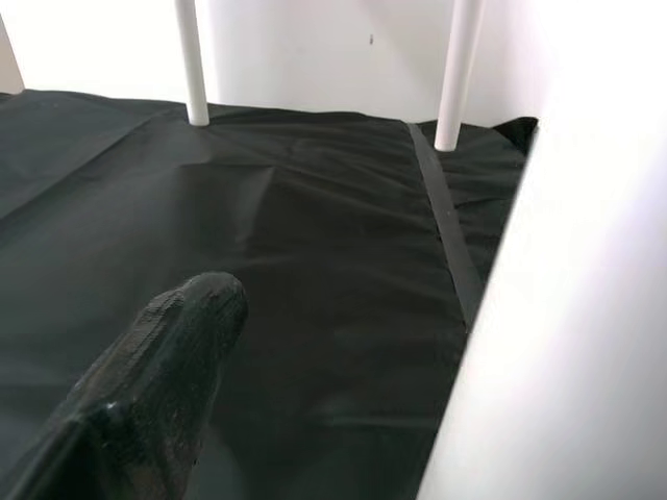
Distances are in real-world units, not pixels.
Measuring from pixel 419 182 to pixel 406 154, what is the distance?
6.8 cm

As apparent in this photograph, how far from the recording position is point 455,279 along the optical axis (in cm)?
22.8

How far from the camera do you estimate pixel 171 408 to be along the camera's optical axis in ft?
0.215

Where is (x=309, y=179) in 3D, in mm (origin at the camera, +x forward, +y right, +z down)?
(334, -19, -52)

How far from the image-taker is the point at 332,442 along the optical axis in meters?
0.141

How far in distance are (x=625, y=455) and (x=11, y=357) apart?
20.1 cm

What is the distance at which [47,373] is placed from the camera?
0.527 feet

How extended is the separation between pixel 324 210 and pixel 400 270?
0.081 meters

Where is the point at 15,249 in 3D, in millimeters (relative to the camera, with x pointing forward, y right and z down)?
(231, -175, 2)

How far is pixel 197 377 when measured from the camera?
7.3cm

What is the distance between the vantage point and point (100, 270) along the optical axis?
0.217 meters

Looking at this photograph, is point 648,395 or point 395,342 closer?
point 648,395

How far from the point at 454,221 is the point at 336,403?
17.6cm

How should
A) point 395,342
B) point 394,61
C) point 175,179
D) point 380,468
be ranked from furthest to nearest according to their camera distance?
1. point 394,61
2. point 175,179
3. point 395,342
4. point 380,468

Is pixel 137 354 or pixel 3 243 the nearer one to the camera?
pixel 137 354

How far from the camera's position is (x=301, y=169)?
35.1cm

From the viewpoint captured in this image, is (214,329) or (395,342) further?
(395,342)

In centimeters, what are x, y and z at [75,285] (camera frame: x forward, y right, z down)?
(20.5, -12.7, 2.0)

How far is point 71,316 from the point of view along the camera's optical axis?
188mm

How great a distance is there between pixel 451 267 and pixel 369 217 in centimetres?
7.3

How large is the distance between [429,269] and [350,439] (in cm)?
11.7

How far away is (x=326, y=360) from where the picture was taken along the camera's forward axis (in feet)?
0.561

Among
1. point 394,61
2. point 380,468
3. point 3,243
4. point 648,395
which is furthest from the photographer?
point 394,61
